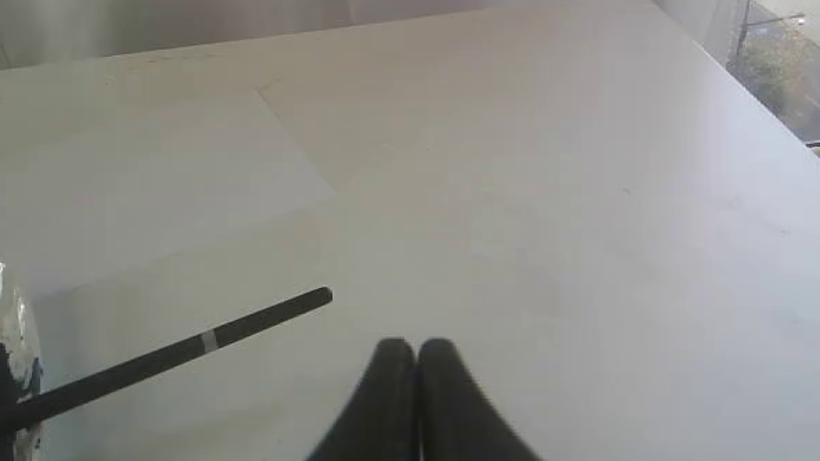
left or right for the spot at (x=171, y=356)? Left, I think.
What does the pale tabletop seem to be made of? It seems to be made of a smooth laminated or painted board.
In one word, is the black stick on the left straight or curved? Straight
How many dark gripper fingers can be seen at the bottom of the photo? There are two dark gripper fingers.
